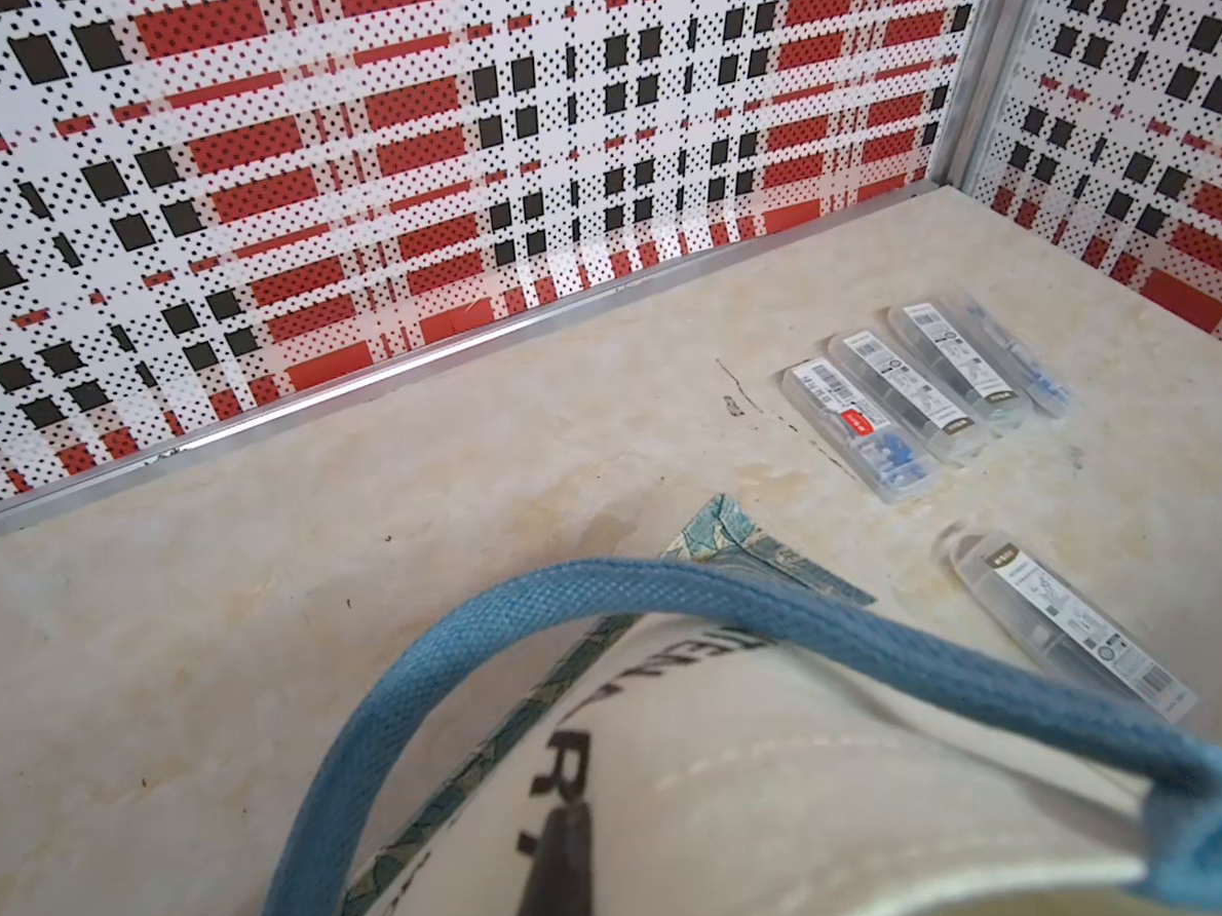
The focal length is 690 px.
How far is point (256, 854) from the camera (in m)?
0.34
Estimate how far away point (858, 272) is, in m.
0.64
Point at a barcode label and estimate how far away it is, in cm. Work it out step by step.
Location: (944, 336)
Edges: (913, 306), (1002, 399)
Apparent size = √((1002 − 913)² + (399 − 306)²) = 129 px
Physical size ≈ 10.6 cm
Distance = focal length × physical size / apparent size = 690 × 10.6 / 129 = 56.7 cm
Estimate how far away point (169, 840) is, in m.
0.35
